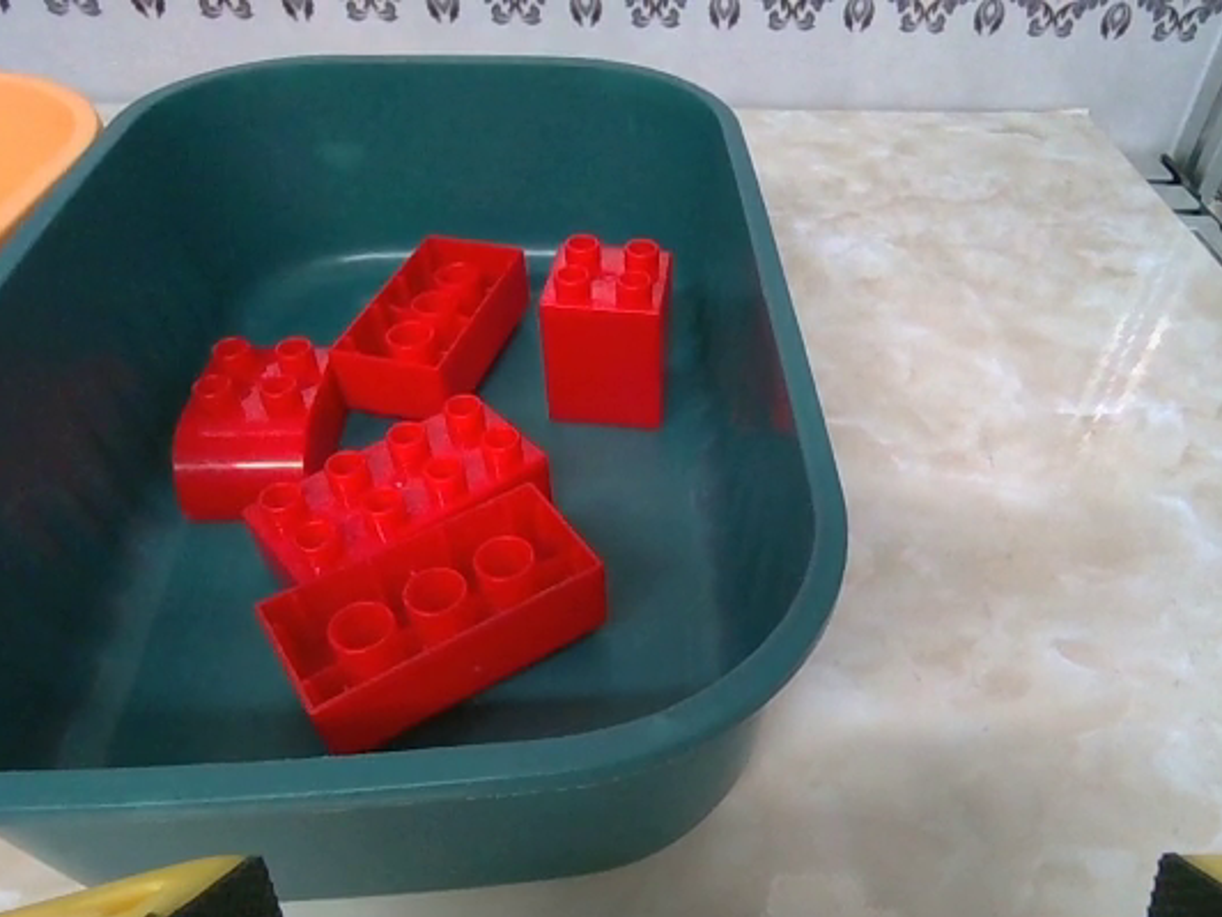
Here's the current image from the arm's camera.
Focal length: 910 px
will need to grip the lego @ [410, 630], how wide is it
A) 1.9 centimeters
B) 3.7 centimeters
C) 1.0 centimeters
B
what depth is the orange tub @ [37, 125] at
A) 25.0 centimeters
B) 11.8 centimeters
A
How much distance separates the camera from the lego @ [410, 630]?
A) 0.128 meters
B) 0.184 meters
B
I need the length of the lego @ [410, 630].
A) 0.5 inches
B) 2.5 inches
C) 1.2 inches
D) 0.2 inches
B
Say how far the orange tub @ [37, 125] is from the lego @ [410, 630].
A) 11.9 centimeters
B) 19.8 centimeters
B
